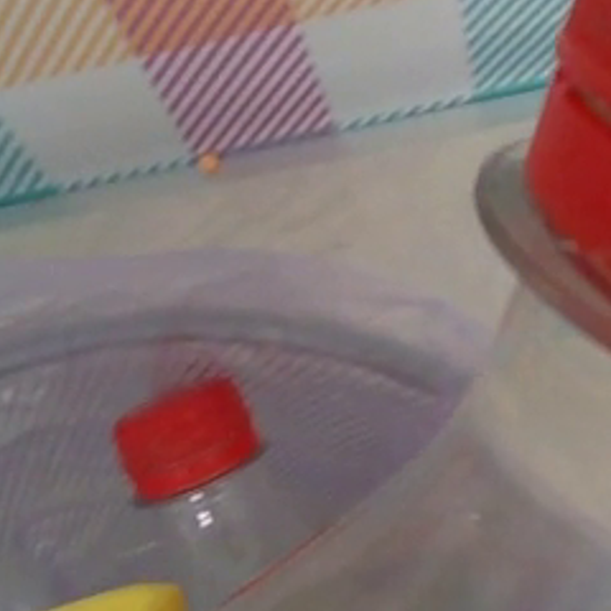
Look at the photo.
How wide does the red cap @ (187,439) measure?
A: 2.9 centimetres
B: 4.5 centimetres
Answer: A
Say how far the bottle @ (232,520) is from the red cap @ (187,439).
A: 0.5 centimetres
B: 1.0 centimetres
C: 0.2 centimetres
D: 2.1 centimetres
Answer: D
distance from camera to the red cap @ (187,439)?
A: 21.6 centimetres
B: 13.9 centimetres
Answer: A
